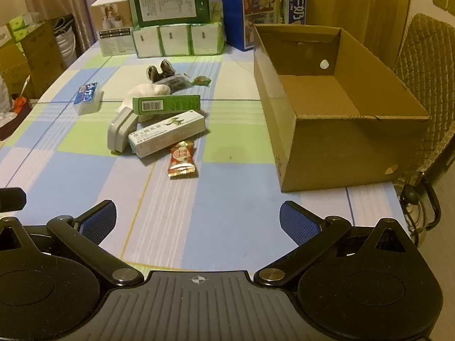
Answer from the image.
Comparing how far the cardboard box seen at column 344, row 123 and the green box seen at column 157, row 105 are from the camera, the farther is the green box.
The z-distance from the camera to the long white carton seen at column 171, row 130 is 39.6 centimetres.
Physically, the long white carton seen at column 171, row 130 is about 13.0 centimetres in length.
